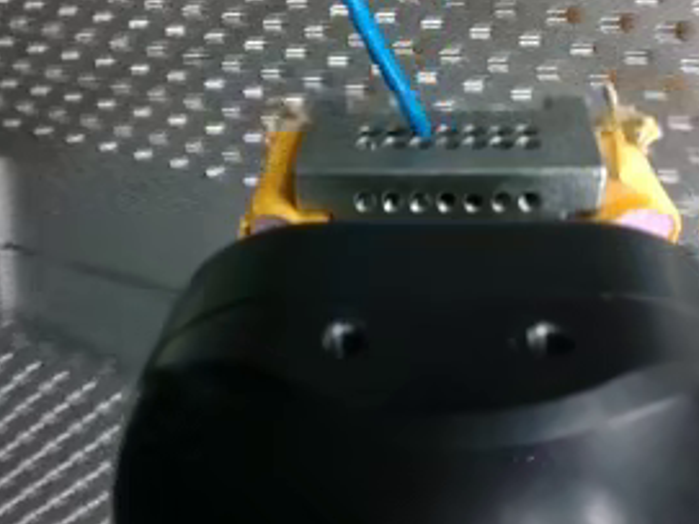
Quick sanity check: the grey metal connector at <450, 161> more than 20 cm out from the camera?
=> no
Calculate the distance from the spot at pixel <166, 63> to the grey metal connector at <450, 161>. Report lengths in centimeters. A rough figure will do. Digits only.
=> 28
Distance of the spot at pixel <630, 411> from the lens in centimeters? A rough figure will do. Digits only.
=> 7
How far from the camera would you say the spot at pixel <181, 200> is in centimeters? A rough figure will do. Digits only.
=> 39
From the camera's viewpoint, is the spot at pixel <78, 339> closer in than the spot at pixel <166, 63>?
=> no
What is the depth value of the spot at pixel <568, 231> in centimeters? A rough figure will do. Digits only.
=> 9
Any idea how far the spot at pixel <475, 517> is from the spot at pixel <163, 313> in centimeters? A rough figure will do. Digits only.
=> 36
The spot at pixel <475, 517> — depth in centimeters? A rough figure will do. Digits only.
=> 6
